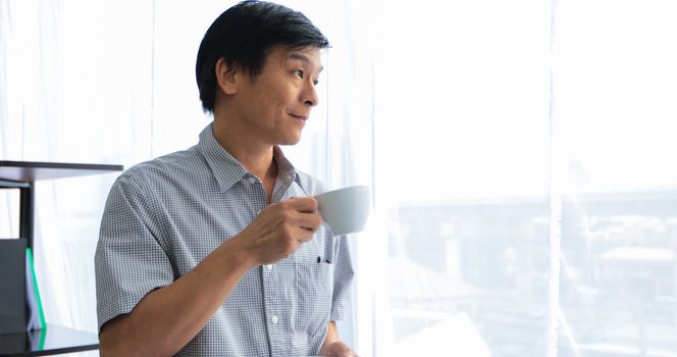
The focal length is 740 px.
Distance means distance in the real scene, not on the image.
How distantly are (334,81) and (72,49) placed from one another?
129 cm

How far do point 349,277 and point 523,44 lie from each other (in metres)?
0.69

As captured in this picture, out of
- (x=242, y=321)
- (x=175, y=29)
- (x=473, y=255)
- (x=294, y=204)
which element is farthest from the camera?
(x=175, y=29)

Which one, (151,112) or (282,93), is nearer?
(282,93)

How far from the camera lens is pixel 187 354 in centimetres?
122

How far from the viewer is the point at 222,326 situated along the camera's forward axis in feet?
4.04

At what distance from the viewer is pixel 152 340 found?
1.12 meters

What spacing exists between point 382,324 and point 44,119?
1706mm

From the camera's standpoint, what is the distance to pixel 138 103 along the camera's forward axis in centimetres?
282

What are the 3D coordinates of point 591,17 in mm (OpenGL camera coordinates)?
(553, 350, -1608)

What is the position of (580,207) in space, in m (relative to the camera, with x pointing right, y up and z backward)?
(0.53, -0.06, -1.62)

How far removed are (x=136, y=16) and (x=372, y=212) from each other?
1.37 m

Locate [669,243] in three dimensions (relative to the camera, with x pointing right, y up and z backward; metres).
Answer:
(0.67, -0.13, -1.49)

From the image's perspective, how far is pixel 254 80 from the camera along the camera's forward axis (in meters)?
1.33

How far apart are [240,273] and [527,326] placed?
889 millimetres

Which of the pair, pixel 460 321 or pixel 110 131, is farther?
pixel 110 131

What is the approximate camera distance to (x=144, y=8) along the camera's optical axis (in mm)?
2812

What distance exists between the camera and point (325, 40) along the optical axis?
1365 mm

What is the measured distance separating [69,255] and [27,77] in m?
0.74

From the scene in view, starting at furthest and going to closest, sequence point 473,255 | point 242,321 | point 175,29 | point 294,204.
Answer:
point 175,29, point 473,255, point 242,321, point 294,204

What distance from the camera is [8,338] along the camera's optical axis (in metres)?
1.83

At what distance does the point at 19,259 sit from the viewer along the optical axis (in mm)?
1926

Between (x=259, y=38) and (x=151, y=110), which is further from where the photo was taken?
(x=151, y=110)
